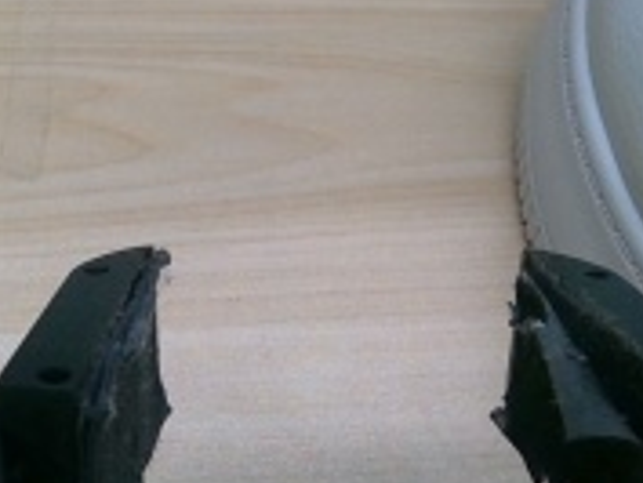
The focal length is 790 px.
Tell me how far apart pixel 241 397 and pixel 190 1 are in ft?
0.403

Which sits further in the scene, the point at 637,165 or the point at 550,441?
the point at 637,165

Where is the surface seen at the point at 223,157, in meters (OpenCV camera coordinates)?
(-0.022, -0.019, 0.176)

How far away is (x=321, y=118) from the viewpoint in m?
0.188

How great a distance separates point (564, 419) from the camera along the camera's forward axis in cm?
7.9

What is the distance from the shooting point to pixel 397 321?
0.496ft

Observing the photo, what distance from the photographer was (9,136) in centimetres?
17.3

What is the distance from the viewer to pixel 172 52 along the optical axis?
199mm

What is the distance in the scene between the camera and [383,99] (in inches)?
7.66

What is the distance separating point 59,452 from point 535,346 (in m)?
0.054

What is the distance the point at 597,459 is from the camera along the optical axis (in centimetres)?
7.8

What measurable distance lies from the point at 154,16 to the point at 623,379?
0.543ft

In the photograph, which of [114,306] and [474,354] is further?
[474,354]

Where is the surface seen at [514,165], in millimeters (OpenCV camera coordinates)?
(44, -17, 184)

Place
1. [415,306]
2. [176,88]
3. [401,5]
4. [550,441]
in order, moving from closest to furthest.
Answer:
[550,441] < [415,306] < [176,88] < [401,5]

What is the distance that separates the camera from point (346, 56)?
0.672 ft

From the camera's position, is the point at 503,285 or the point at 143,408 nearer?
the point at 143,408

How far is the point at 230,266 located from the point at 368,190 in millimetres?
37

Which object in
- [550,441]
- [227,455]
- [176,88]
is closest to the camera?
[550,441]

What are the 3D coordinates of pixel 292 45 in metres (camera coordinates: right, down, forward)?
(-0.008, -0.051, 0.206)

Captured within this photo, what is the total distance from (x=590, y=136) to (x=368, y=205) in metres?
0.046

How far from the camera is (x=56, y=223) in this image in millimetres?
158

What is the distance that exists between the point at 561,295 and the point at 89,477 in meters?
0.057
